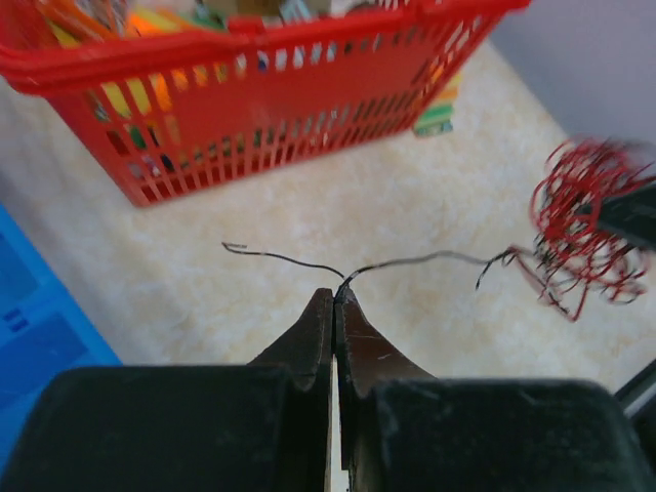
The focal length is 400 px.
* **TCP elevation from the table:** 29.1 centimetres
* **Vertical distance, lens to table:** 43.2 centimetres
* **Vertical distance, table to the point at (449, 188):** 0.0 centimetres
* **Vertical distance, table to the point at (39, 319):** 11.2 centimetres
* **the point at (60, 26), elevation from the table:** 13.0 centimetres
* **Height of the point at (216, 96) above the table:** 17.2 centimetres
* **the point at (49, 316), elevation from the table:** 11.2 centimetres
